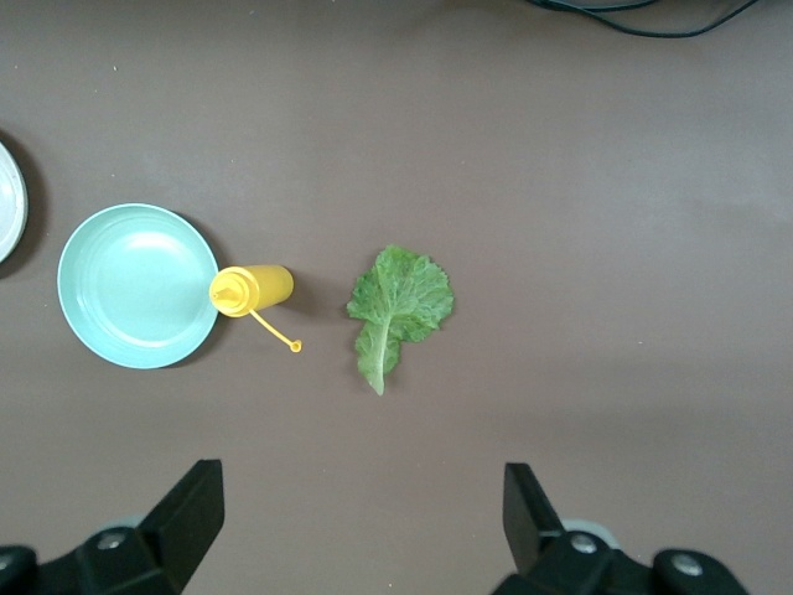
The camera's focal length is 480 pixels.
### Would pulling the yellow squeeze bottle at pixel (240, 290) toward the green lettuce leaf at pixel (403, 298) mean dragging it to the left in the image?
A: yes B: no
B: no

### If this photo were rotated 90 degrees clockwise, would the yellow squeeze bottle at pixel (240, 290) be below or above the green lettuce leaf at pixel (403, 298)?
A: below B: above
B: above

